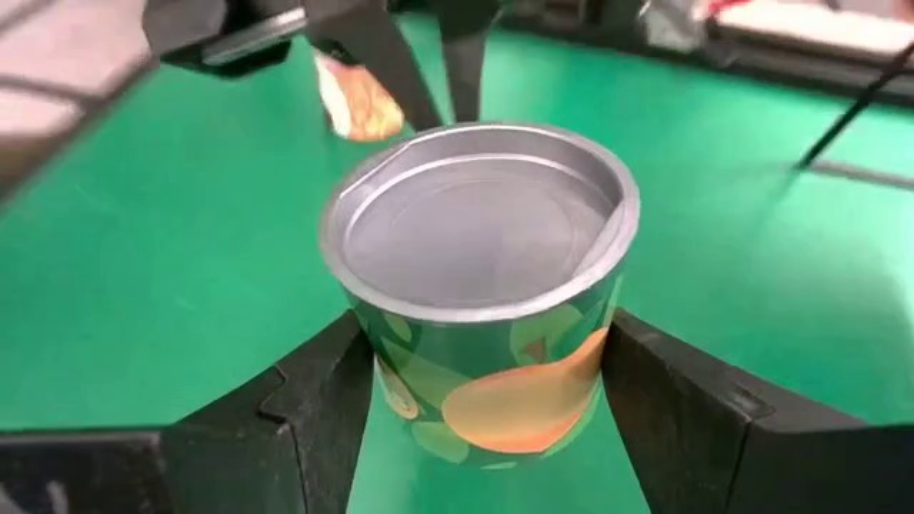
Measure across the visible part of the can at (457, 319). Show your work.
Actual span ≈ 7.9 cm
Edges: (428, 451), (502, 122)
Apparent span = √((502 - 428)² + (451 - 122)²) = 337 px
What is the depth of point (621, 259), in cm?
8.0
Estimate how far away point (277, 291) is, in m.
0.258
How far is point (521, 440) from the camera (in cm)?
9.8
